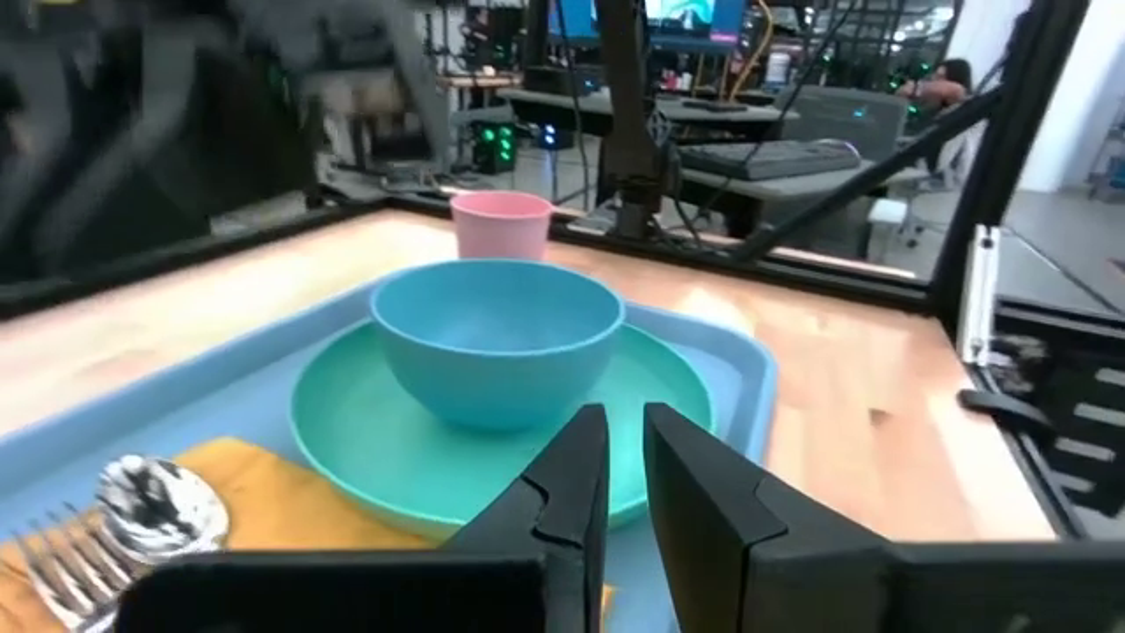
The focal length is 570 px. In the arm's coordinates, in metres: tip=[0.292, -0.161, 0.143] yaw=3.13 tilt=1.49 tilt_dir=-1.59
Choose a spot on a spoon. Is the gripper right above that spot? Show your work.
Spoon: pixel (159, 502)
Going straight down, the gripper lands: below the picture
Error right in the picture ≈ -0.176 m
Error up in the picture ≈ 0.106 m
Picture right, in the arm's axes = (cos(yaw), sin(yaw)) = (cos(3.13), sin(3.13)) = (-1.000, 0.012)
Picture up, in the arm's axes = (-sin(yaw), cos(yaw)) = (-0.012, -1.000)
Move = error right × picture right + error up × picture up = -0.176 × (-1.000, 0.012) + 0.106 × (-0.012, -1.000) = (0.175, -0.108) m
Target = tip + move = (0.292, -0.161) + (0.175, -0.108) = (0.467, -0.269) m
Distance to move = √(0.175² + (-0.108)²) = 0.206 m
Lined up (within 0.02 m)? 0.206 ≥ 0.02, so no
